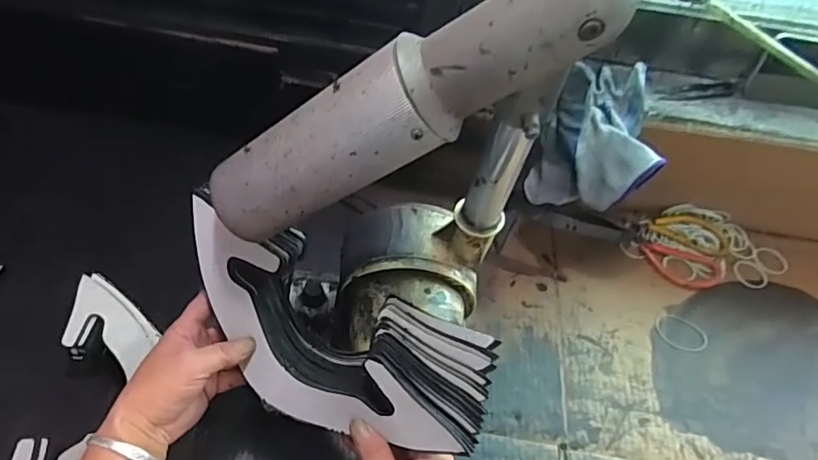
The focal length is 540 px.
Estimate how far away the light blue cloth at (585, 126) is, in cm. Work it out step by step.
Edge pixels: (592, 61), (592, 209)
Real size ≈ 17.1 cm
Size in pixels = 209 - 61 = 148 px
Depth = focal length × real size / size in pixels = 540 × 17.1 / 148 = 62.4 cm
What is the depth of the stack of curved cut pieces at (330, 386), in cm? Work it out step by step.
Edge pixels: (196, 252), (485, 412)
Real size ≈ 25.8 cm
Size in pixels = √((485 - 196)² + (412 - 252)²) = 330 px
Depth = focal length × real size / size in pixels = 540 × 25.8 / 330 = 42.2 cm
